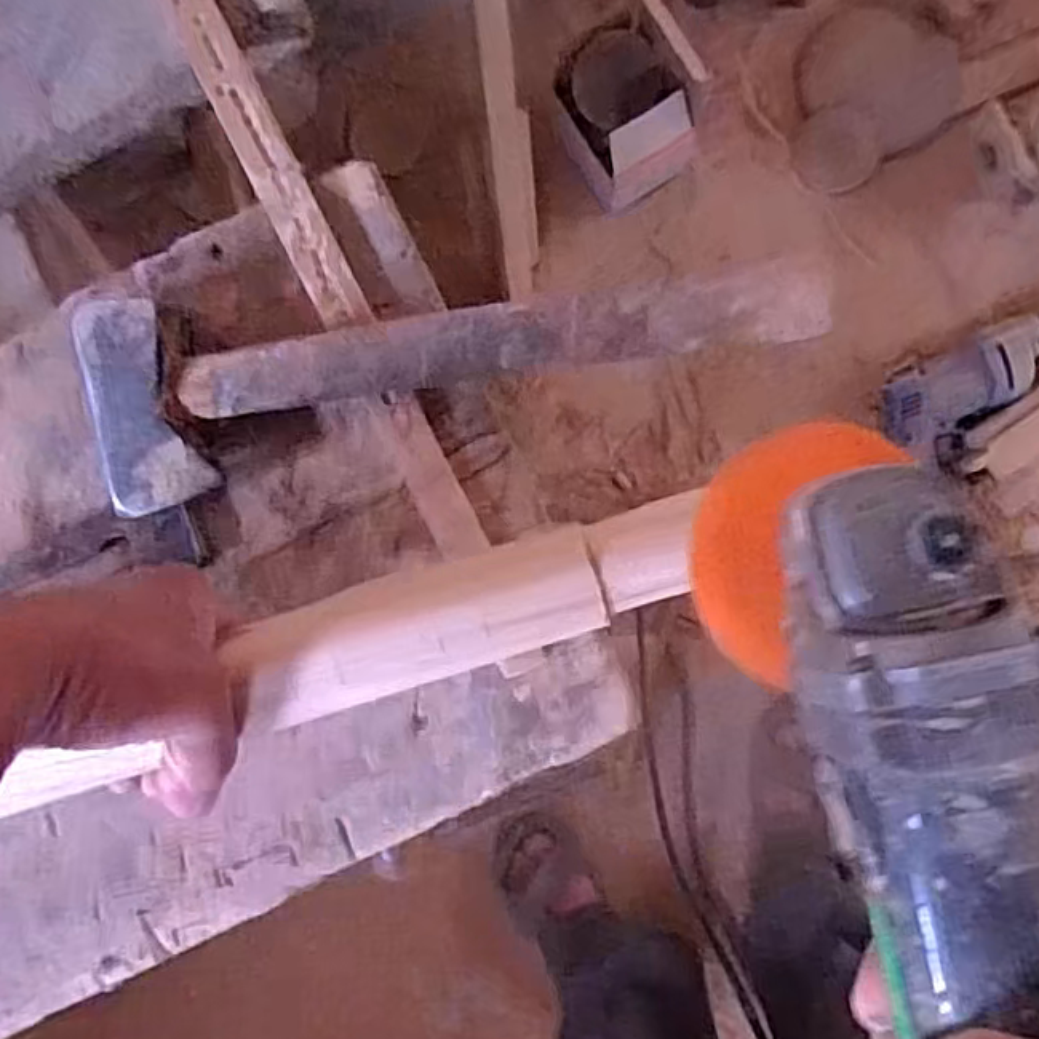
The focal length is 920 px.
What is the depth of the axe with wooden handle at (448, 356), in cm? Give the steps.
Opposite edges: (99, 457), (811, 270)
Physical size: about 31.3 cm
Size in the image = sqrt((811 - 99)^2 + (457 - 270)^2) = 736 px
Depth = focal length * physical size / size in the image = 920 * 31.3 / 736 = 39.1 cm
